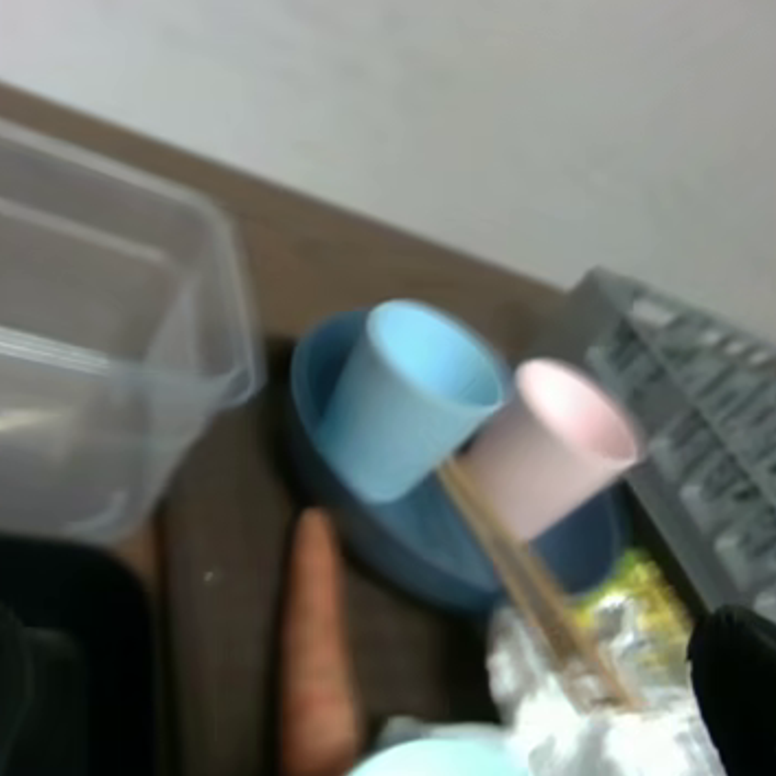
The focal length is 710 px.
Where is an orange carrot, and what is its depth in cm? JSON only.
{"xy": [321, 728], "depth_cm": 23.6}
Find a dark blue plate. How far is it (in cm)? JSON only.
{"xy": [393, 551], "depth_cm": 30.5}
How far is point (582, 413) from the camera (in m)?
0.401
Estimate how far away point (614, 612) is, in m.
0.353
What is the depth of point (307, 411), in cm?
36.7
